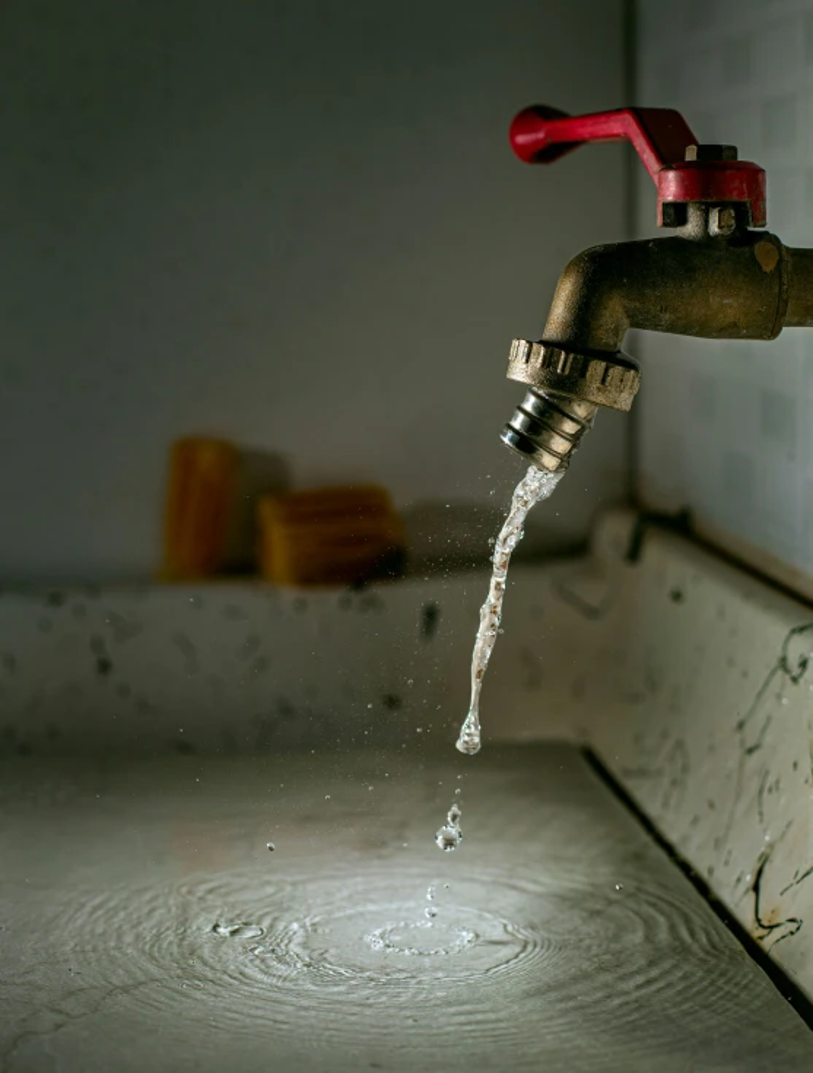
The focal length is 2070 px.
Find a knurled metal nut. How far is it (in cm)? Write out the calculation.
Position in the image: (574, 374)
Edge pixels: (510, 356), (637, 390)
Size in pixels = sqrt((637 - 510)^2 + (390 - 356)^2) = 131 px
True size ≈ 3.4 cm
Distance = focal length * true size / size in pixels = 2070 * 3.4 / 131 = 53.7 cm
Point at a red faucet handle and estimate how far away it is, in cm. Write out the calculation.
Position in the image: (653, 152)
Edge pixels: (515, 117), (764, 190)
Size in pixels = sqrt((764 - 515)^2 + (190 - 117)^2) = 259 px
True size ≈ 7.0 cm
Distance = focal length * true size / size in pixels = 2070 * 7.0 / 259 = 55.9 cm
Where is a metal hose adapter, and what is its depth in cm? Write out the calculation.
Position in the image: (562, 399)
Edge pixels: (507, 445), (619, 352)
Size in pixels = sqrt((619 - 507)^2 + (445 - 352)^2) = 146 px
True size ≈ 3.8 cm
Distance = focal length * true size / size in pixels = 2070 * 3.8 / 146 = 53.9 cm
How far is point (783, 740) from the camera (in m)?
0.639
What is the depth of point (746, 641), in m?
0.680
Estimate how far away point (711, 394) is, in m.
0.783
